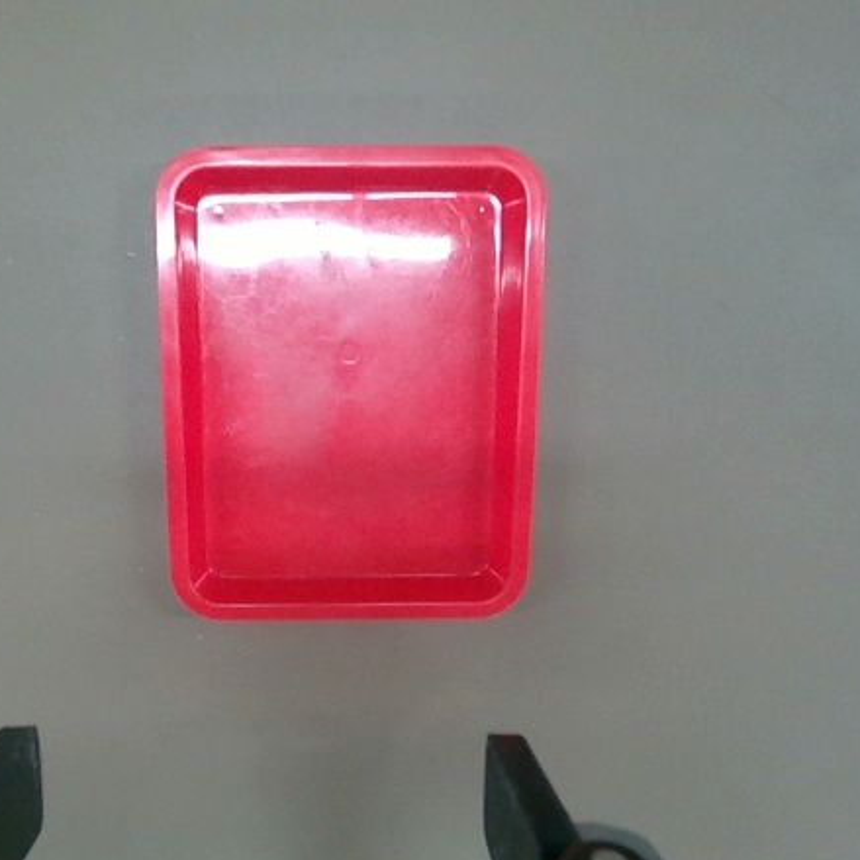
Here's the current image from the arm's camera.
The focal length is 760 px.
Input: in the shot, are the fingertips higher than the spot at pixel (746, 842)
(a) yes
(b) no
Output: (a) yes
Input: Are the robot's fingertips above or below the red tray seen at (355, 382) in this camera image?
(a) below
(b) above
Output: (a) below
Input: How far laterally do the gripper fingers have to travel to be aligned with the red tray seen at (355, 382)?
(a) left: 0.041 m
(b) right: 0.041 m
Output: (b) right: 0.041 m
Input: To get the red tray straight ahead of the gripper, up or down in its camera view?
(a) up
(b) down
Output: (a) up
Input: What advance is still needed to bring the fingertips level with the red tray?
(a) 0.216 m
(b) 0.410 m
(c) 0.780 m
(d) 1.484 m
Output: (b) 0.410 m
